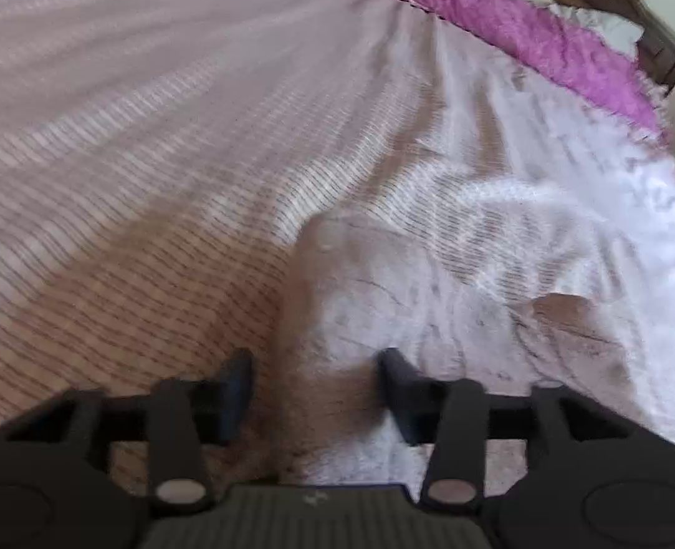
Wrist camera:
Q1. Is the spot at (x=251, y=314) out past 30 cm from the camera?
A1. No

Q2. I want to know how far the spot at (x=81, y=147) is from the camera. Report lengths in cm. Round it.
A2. 24

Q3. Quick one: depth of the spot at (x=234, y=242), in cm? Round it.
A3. 24

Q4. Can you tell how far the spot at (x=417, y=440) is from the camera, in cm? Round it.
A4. 11

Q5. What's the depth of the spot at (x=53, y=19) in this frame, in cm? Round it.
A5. 33

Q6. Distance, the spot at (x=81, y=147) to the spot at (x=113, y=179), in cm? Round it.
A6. 3

